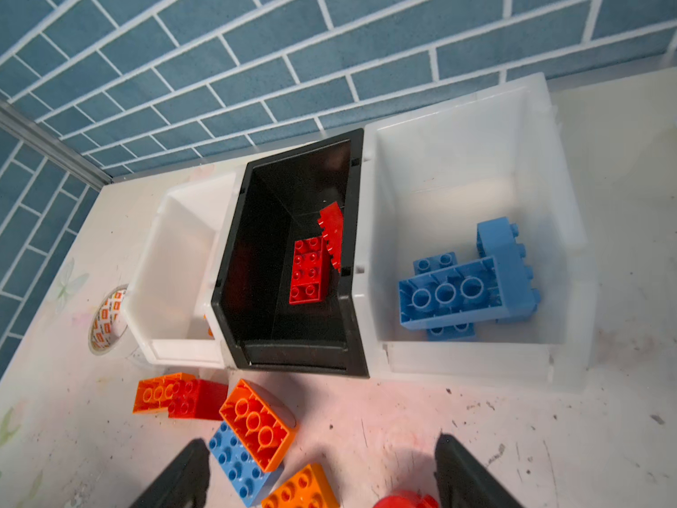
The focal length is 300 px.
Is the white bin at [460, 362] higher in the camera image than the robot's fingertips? yes
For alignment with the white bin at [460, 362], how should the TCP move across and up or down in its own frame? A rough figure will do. right 9cm, then down 4cm
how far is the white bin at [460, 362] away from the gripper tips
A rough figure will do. 13cm
